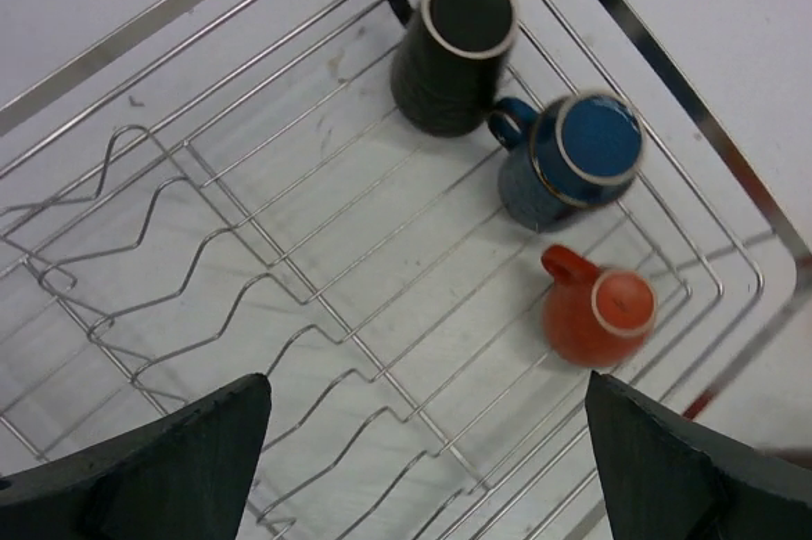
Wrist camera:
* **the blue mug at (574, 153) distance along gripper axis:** 16.2 centimeters.
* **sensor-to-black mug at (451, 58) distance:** 26.3 centimeters.
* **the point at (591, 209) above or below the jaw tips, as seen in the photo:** Above.
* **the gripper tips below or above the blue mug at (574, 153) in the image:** Below.
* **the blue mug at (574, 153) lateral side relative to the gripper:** Right.
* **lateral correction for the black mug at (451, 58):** 0.9 centimeters to the right.
